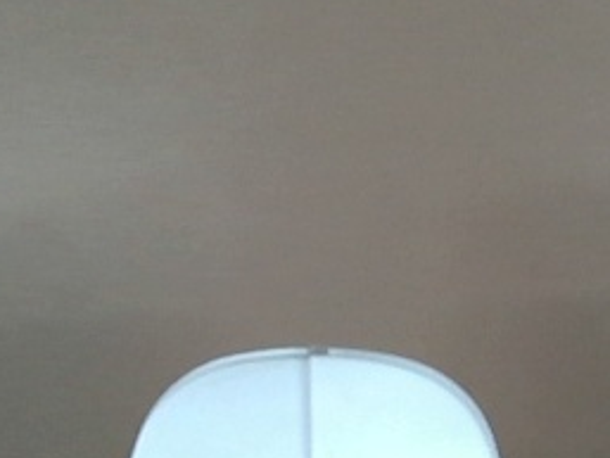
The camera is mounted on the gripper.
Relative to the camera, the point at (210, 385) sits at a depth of 13 cm.
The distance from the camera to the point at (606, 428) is 28 cm.
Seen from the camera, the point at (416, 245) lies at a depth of 29 cm.
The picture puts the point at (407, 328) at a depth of 29 cm.
